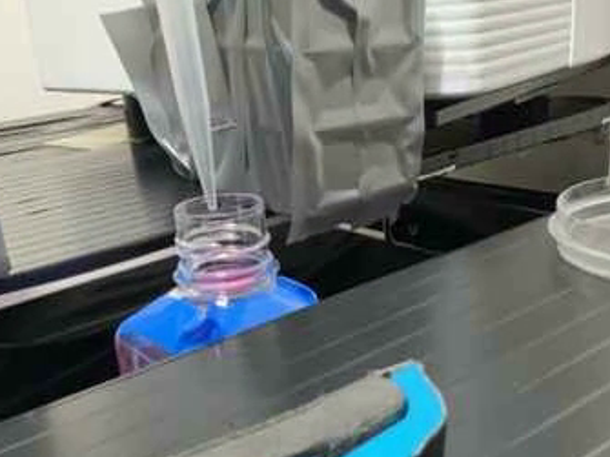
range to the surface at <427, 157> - 20.2 in.
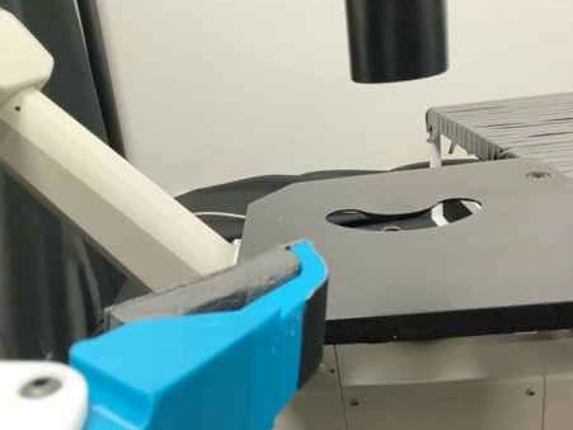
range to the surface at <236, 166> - 46.2 in.
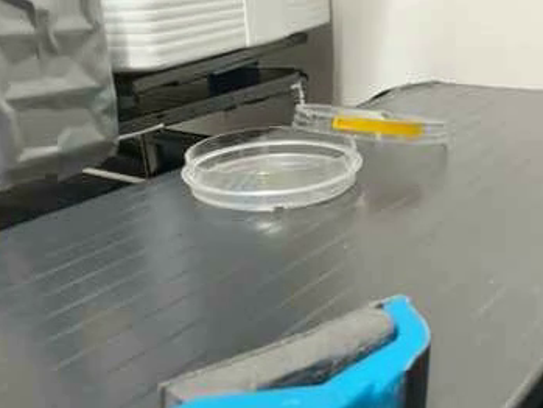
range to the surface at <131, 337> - 9.0 in.
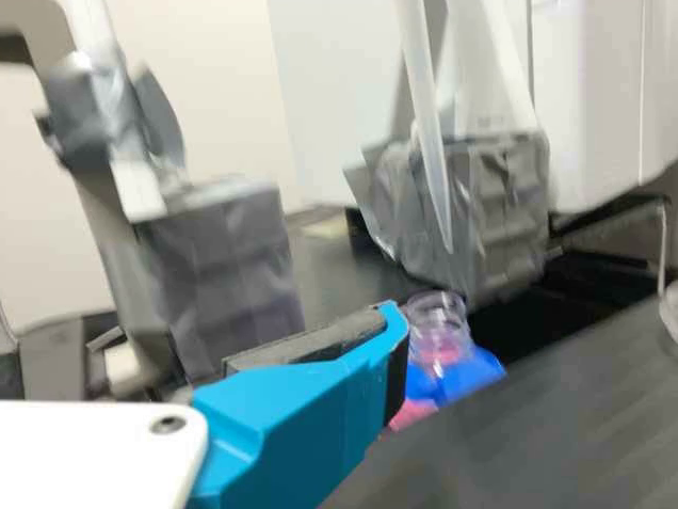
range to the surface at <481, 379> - 10.6 in.
